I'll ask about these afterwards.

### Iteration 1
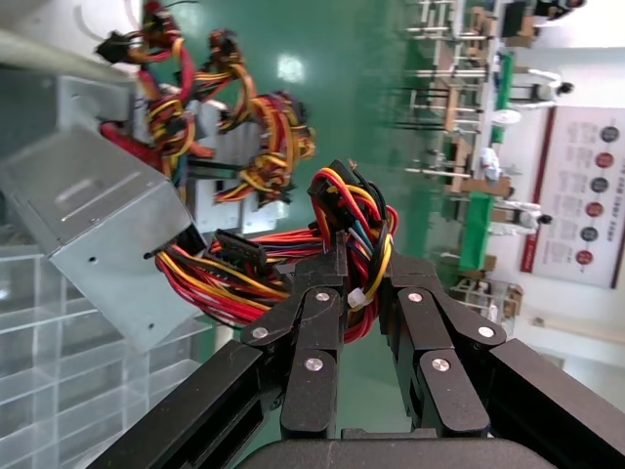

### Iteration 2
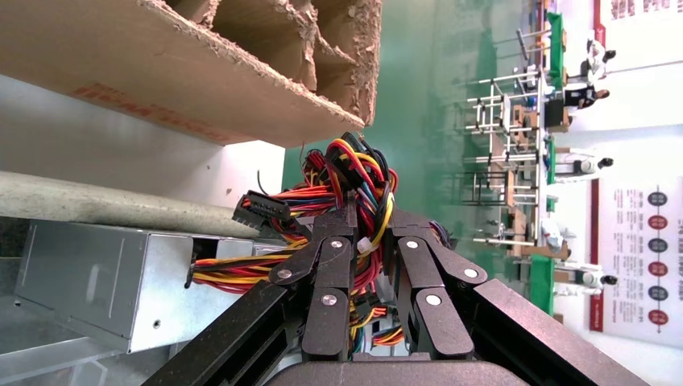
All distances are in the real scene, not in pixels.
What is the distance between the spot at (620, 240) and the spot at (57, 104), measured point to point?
That's roughly 516.8 cm.

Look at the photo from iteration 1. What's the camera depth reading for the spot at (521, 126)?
I'd say 456.9 cm.

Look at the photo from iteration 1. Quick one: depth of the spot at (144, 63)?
Estimated at 44.0 cm.

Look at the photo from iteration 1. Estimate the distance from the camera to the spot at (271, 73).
It's roughly 182.9 cm from the lens.

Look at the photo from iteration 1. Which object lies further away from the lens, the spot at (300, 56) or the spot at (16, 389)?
The more distant is the spot at (300, 56).

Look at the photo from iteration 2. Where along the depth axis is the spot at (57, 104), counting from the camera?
It's roughly 37.5 cm from the lens.

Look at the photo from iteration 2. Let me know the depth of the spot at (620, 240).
It's about 407.5 cm away.

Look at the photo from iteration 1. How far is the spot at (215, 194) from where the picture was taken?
The camera is 49.8 cm from the spot at (215, 194).

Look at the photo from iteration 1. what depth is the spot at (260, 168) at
It's about 50.4 cm away.

